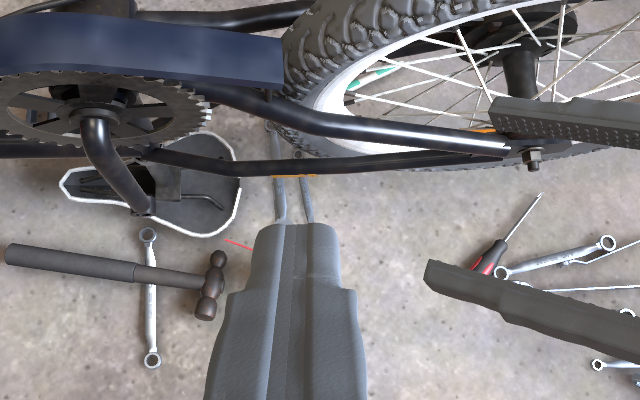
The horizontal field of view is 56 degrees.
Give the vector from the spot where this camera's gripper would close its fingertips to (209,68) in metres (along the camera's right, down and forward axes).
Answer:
(-0.057, -0.089, 0.178)

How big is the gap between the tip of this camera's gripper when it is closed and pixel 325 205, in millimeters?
682

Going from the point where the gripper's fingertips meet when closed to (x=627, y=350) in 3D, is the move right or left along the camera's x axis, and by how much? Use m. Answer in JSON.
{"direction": "right", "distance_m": 0.122}

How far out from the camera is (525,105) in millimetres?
296

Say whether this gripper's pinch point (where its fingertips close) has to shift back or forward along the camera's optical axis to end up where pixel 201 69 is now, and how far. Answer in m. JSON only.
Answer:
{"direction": "forward", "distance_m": 0.176}

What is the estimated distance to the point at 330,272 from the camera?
0.137 metres

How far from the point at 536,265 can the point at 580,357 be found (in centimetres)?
13.1

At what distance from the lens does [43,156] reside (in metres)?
0.585

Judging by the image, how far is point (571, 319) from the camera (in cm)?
24.2

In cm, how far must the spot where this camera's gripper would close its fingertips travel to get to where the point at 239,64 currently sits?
21.0

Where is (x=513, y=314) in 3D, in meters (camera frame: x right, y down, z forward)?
(0.081, 0.048, 0.254)

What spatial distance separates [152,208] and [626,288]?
64.8 centimetres

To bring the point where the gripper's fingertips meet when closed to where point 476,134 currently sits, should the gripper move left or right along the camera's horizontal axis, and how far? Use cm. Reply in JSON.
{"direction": "right", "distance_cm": 13.4}

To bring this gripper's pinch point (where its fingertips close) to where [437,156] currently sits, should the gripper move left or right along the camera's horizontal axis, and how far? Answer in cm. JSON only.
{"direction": "right", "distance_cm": 11.0}

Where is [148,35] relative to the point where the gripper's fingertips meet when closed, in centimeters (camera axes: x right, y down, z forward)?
(-8.9, -10.5, 16.9)

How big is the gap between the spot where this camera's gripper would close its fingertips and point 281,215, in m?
0.668

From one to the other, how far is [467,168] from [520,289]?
1.582ft

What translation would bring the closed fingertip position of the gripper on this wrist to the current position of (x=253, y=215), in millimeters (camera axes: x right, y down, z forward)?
(-86, 7, 671)

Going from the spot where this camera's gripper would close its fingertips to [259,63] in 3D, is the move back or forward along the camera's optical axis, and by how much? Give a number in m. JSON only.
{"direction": "forward", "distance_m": 0.189}

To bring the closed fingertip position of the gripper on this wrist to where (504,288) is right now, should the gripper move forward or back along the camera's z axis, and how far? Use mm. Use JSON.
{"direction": "forward", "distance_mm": 92}
